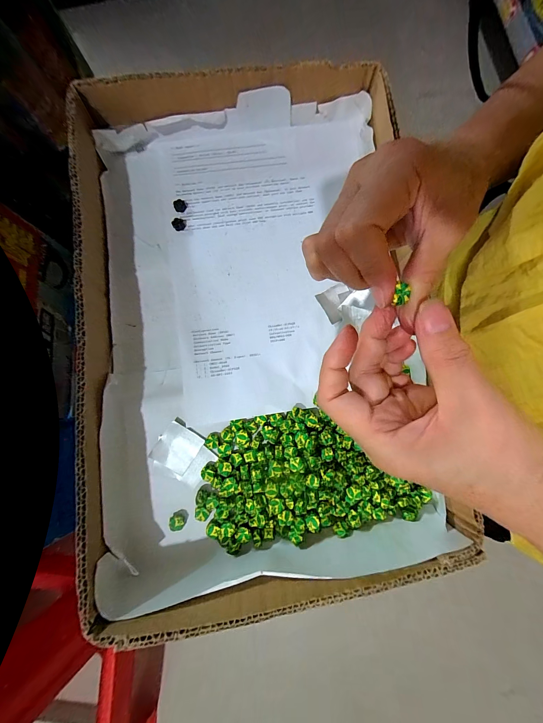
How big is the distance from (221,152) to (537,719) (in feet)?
3.478

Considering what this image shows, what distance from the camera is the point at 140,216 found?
0.282 metres

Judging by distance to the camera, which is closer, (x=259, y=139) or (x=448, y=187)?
(x=448, y=187)

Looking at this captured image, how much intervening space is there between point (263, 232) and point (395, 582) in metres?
0.312

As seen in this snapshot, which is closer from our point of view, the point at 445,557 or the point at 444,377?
the point at 444,377

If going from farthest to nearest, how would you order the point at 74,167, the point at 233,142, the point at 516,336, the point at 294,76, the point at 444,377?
the point at 233,142, the point at 294,76, the point at 74,167, the point at 516,336, the point at 444,377

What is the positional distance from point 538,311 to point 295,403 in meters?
0.173

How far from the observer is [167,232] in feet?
0.922

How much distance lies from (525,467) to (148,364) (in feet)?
0.885

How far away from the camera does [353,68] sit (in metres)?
0.263

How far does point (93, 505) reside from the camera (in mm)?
194

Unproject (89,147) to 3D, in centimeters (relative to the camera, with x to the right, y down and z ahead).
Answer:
(-16.6, -19.5, 25.6)

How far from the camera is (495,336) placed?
6.38 inches

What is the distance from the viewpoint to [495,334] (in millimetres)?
163

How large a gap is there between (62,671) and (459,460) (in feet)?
1.959

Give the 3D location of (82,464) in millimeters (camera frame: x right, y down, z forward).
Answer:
(-131, 72, 194)

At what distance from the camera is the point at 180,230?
28.3cm

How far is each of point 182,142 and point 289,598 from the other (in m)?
0.420

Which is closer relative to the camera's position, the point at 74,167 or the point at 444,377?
the point at 444,377

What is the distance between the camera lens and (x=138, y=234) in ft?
0.914

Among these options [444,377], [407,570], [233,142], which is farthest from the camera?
[233,142]

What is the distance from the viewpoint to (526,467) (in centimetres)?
11.5

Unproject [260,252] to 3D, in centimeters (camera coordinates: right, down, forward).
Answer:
(-1.1, -11.1, 28.5)
